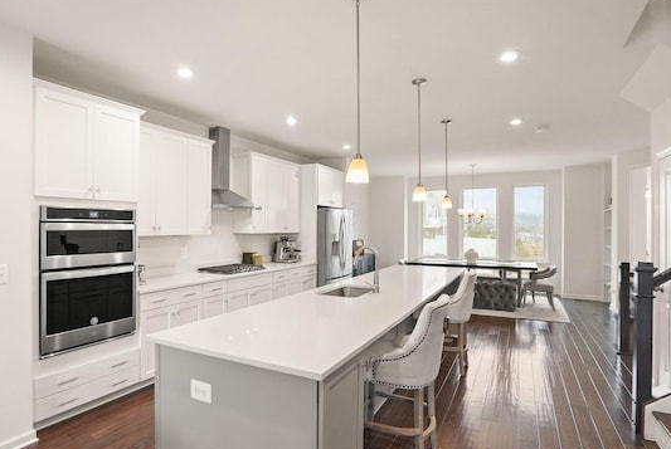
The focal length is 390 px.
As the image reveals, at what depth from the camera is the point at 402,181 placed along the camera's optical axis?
9735mm

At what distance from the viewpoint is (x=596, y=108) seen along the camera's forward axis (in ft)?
13.9

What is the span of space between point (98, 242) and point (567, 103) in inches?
177

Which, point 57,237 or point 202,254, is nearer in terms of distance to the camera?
point 57,237

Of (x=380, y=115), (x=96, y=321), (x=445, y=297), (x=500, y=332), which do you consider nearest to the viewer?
(x=445, y=297)

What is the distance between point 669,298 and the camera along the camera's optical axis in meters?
3.37

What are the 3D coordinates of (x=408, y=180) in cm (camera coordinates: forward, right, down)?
(982, 179, -109)

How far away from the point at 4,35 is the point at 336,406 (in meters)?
2.86

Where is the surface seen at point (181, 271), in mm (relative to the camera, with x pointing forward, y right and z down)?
(4307, -1761, 533)

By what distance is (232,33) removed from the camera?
8.16 ft

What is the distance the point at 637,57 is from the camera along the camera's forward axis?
2.99m

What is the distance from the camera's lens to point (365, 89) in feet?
11.7

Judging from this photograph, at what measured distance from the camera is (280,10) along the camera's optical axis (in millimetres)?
2237

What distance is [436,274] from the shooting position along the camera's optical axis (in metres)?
4.38

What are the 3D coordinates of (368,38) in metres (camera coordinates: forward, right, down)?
(2.60, 0.21, -1.23)

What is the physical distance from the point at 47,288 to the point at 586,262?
8782mm

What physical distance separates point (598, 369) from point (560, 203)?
5321 mm

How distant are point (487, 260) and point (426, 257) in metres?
1.35

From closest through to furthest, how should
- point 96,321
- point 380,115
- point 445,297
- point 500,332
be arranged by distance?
point 445,297 < point 96,321 < point 380,115 < point 500,332

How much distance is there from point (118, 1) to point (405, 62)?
195 centimetres

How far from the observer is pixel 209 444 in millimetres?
1659

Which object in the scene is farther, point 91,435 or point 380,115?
point 380,115
